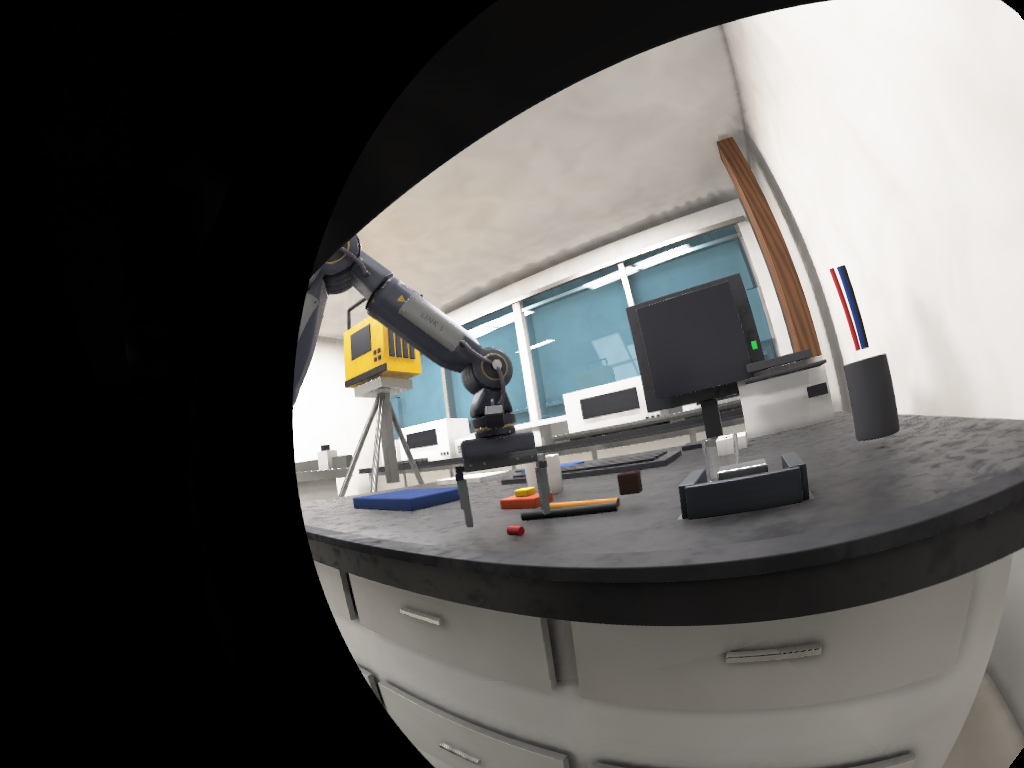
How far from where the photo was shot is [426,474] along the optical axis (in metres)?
4.454

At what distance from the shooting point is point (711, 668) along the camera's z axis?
0.330m

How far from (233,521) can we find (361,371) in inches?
107.91

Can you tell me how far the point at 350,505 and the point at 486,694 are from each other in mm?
813

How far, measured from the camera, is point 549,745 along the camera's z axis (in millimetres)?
468

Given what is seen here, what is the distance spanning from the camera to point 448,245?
3649 millimetres

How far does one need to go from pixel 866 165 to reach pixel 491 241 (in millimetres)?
3372

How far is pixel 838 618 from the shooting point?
0.825ft

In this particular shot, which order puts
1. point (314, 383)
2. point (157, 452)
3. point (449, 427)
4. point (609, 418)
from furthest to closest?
point (314, 383), point (449, 427), point (609, 418), point (157, 452)

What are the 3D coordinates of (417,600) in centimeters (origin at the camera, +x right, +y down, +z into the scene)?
(-18.2, 41.8, 63.3)

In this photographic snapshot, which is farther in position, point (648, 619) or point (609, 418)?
point (609, 418)

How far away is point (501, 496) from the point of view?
1.002 m

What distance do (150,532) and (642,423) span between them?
3214 mm

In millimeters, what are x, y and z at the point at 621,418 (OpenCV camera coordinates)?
(966, 304, 3237)

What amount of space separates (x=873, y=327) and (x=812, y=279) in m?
1.114

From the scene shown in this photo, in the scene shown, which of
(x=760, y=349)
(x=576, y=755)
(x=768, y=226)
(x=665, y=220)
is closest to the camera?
(x=576, y=755)

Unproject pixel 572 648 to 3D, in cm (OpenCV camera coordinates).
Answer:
(9.1, 40.0, 47.0)

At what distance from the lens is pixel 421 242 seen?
3.499 meters

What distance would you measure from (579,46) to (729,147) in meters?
3.328

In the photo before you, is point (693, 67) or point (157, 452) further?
point (693, 67)

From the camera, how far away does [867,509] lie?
0.226 meters

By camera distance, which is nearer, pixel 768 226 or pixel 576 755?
pixel 576 755

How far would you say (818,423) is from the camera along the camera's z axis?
105.2cm
